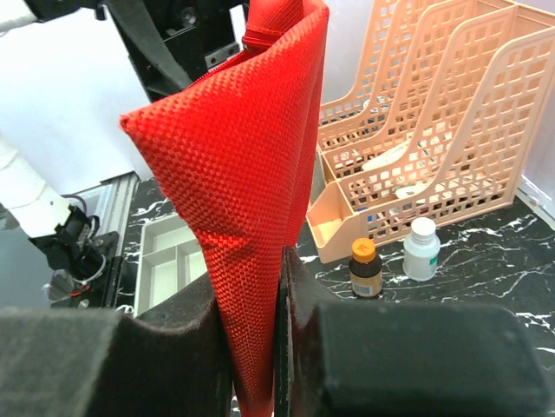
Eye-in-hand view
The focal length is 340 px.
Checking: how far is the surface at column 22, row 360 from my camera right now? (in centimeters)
3 centimetres
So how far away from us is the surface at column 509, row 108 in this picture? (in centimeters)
41 centimetres
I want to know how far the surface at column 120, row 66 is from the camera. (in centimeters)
70 centimetres
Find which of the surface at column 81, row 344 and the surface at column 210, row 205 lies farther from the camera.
The surface at column 210, row 205
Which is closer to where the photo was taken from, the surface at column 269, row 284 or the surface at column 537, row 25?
The surface at column 269, row 284
